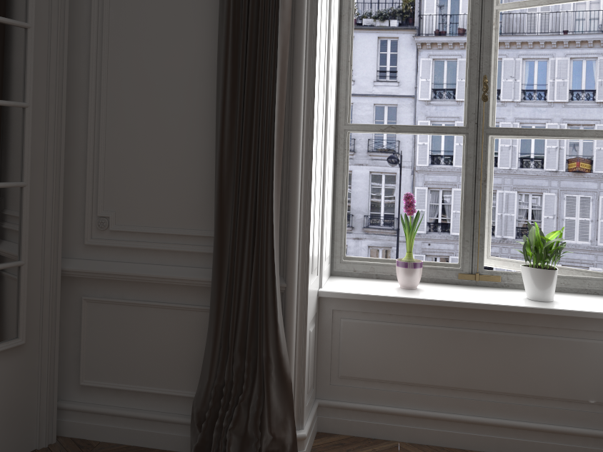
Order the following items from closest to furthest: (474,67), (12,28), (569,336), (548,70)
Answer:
(12,28)
(569,336)
(474,67)
(548,70)

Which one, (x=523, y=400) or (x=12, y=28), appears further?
(x=523, y=400)

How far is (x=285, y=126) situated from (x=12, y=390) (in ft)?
5.25

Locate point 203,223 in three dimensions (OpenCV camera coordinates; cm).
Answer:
(-43, -1, 281)

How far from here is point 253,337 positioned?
2.69 meters

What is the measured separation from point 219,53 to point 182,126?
1.21 feet

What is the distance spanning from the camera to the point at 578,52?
5666mm

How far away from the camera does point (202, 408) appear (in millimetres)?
2746

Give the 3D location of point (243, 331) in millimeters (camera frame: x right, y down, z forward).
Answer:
(-242, 440, 2702)

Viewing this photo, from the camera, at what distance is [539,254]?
2.99 metres

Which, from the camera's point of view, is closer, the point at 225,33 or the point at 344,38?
the point at 225,33

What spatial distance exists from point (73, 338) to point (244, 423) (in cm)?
92

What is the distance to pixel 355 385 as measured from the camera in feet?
10.3

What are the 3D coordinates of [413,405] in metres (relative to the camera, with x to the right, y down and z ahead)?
(0.52, 0.84, 3.09)

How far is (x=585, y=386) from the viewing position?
9.68ft

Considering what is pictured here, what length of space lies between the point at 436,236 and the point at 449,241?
129 millimetres

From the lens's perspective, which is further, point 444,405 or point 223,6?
point 444,405

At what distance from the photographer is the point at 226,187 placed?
2.65 m

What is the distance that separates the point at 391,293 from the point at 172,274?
103 cm

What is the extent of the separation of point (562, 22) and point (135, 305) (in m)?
4.75

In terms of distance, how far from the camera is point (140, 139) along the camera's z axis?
2.82 metres

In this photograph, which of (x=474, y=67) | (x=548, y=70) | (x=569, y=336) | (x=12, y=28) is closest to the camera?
(x=12, y=28)

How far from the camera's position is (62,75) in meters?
2.72
